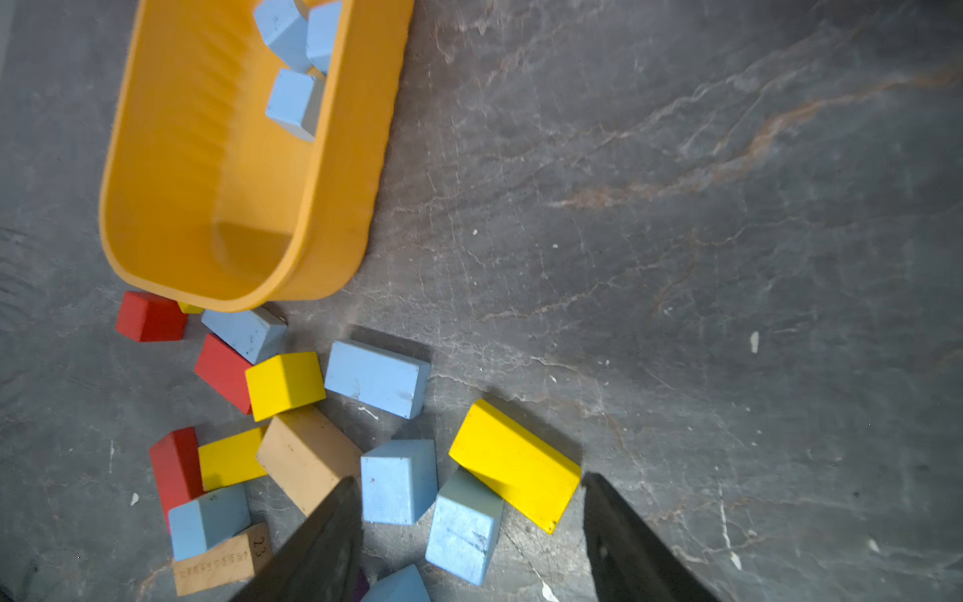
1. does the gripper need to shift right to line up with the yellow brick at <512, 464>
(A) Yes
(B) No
(A) Yes
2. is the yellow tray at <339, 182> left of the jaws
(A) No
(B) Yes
(B) Yes
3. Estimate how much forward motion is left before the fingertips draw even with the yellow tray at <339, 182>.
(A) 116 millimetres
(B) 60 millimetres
(A) 116 millimetres
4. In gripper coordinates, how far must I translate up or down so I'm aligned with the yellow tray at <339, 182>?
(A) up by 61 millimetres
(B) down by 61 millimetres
(A) up by 61 millimetres
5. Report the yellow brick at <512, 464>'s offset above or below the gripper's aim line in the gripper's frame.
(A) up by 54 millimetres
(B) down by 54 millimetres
(B) down by 54 millimetres
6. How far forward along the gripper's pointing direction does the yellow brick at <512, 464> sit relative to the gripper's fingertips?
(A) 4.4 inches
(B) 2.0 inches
(B) 2.0 inches
